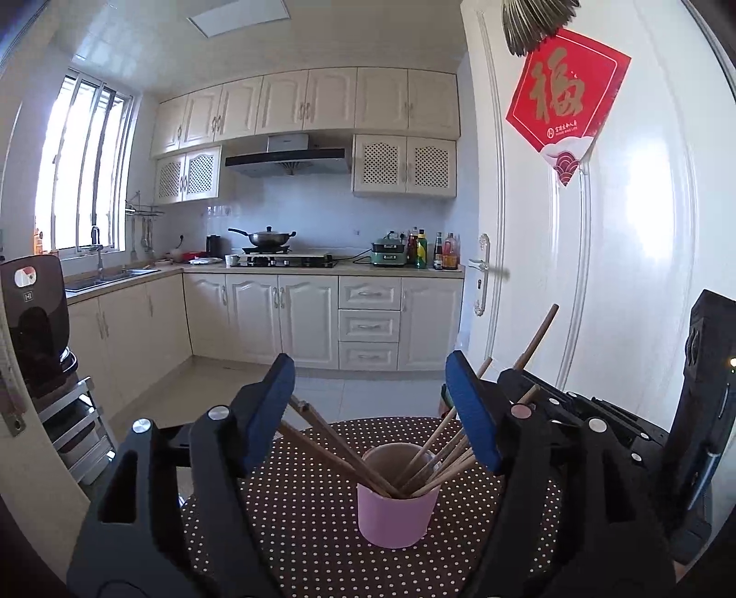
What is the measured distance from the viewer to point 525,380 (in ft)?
0.490

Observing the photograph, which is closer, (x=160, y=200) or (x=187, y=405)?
(x=187, y=405)

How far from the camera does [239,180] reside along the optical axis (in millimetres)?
2133

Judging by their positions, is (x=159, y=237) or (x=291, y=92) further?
(x=159, y=237)

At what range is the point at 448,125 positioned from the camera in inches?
68.87

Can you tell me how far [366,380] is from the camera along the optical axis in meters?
1.862

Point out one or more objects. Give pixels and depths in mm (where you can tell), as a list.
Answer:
- dark appliance (32, 322)
- pink cup (395, 506): 186 mm
- white door (620, 276)
- dark dotted cloth (299, 529)
- metal rack (78, 428)

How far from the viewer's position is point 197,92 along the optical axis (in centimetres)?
164.5

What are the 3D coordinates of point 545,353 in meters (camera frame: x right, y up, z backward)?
(0.377, -0.149, -0.523)

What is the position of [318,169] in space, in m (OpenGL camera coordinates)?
(-0.390, 0.864, -1.994)

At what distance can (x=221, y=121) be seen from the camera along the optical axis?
5.612 ft

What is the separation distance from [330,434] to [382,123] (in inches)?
78.70

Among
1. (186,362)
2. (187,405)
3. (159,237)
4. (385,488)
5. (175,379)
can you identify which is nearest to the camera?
(385,488)

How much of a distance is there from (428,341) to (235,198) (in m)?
1.911

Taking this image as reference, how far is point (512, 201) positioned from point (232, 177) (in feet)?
7.206

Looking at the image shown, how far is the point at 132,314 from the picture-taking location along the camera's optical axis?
1.217 metres

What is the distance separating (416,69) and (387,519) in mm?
2335

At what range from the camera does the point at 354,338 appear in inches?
72.56
